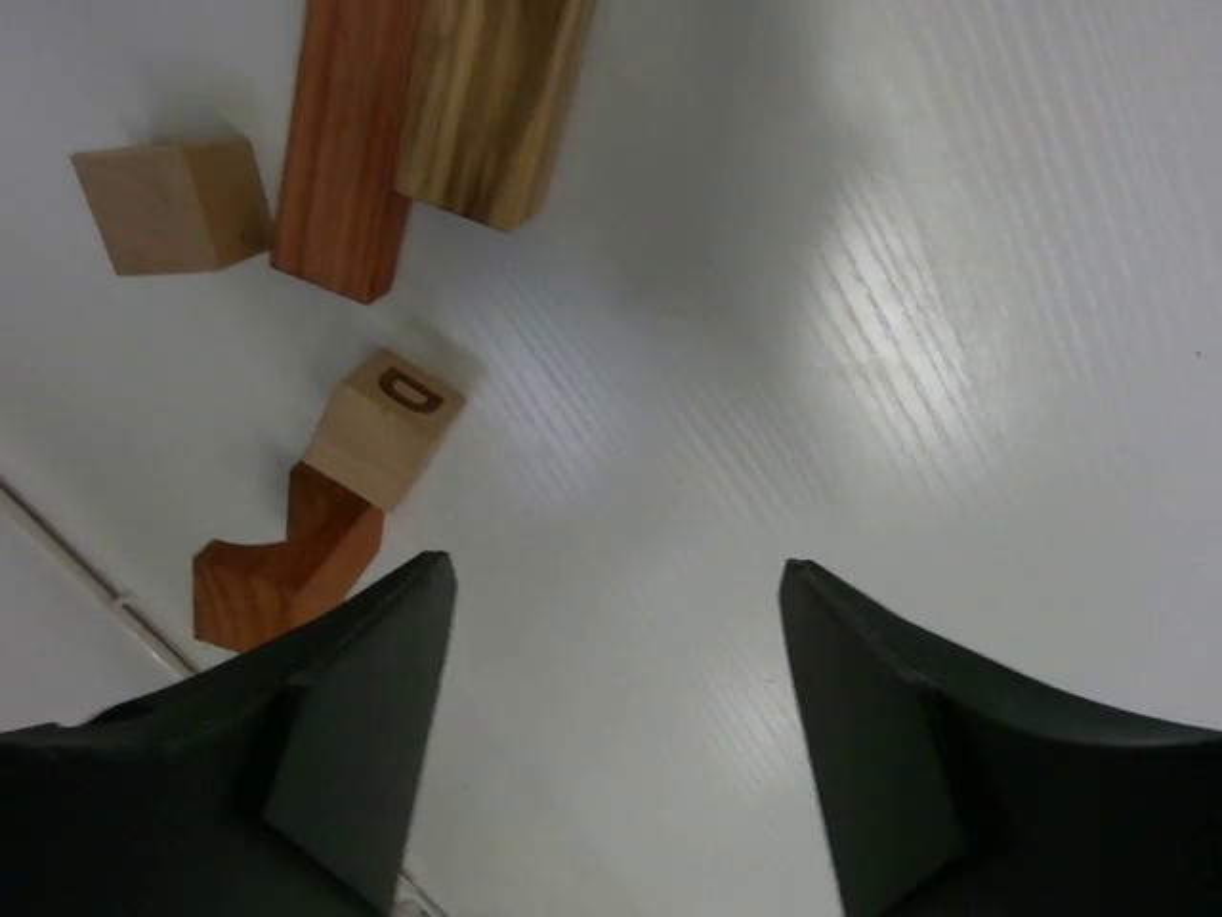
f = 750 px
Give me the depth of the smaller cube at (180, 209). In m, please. Depth: 0.181 metres.
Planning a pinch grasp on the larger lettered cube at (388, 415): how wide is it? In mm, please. About 31 millimetres across.
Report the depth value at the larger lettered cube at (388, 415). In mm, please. Its depth is about 201 millimetres.
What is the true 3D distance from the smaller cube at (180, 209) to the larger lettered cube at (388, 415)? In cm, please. My estimate is 7.0 centimetres.
